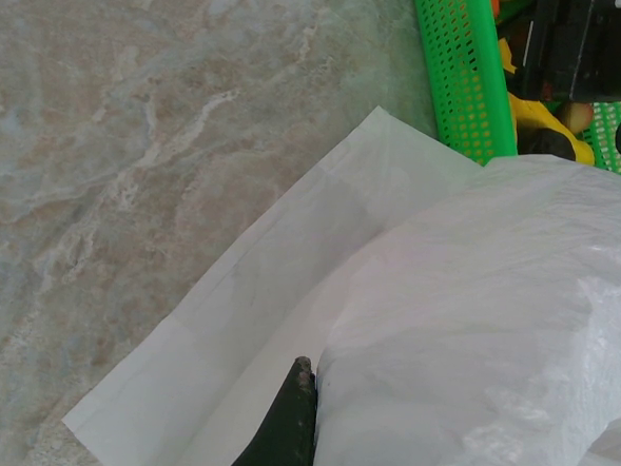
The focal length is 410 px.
Prompt: Between the spot at 129,229 and the spot at 304,287, which is at greater depth? Answer in a sentence.
Response: Between the spot at 129,229 and the spot at 304,287, the one lying at greater depth is the spot at 304,287.

Prompt: Work out how far the spot at 282,307 is from the camera's viewpoint. In mm, please. Answer in a sentence.
Response: The z-distance from the camera to the spot at 282,307 is 297mm.

Prompt: Quick one: depth of the spot at 97,160 (mm)? Answer in a sentence.
Response: Measured from the camera, the spot at 97,160 is 259mm away.

Prompt: Given the spot at 290,156 and the spot at 52,86, return the one farther from the camera. Answer in a sentence.
Response: Of the spot at 290,156 and the spot at 52,86, the one sitting further away is the spot at 290,156.

Prompt: What's the as-the-crow-flies distance from the spot at 290,156 to the spot at 282,307 (mm)? Answer in a sentence.
Response: The estimated distance from the spot at 282,307 to the spot at 290,156 is 113mm.

